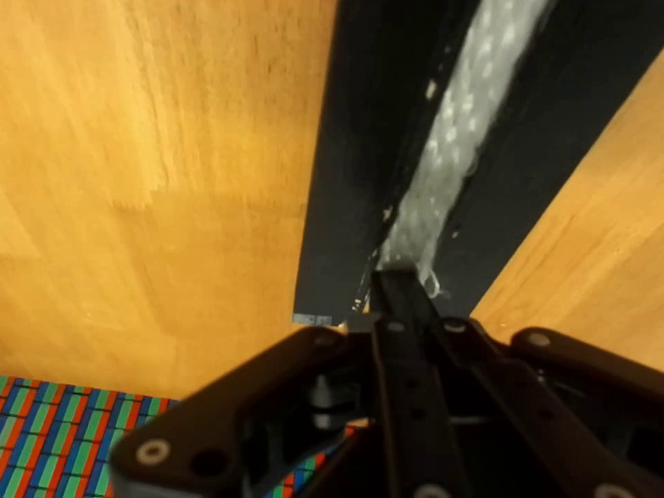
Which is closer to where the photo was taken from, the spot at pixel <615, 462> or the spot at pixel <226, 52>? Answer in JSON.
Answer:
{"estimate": "spot at pixel <615, 462>"}
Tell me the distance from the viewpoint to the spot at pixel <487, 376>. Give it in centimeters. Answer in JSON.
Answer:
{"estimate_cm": 10.1}
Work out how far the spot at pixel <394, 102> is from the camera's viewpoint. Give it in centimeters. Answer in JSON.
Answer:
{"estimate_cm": 12.6}
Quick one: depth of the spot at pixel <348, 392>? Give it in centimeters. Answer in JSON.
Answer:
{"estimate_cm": 12.4}
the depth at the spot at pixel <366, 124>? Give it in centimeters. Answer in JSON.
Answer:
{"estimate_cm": 13.1}
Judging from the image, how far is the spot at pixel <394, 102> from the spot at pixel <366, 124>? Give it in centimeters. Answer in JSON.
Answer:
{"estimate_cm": 0.9}
